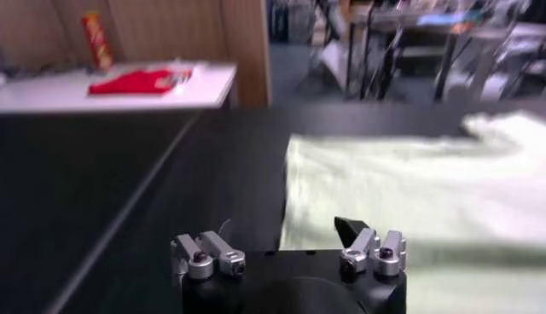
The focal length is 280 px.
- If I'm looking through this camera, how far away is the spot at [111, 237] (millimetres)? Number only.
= 335
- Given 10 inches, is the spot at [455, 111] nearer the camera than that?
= No.
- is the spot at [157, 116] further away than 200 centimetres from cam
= No.
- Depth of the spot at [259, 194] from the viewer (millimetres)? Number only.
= 395
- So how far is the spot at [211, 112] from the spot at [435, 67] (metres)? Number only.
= 3.922
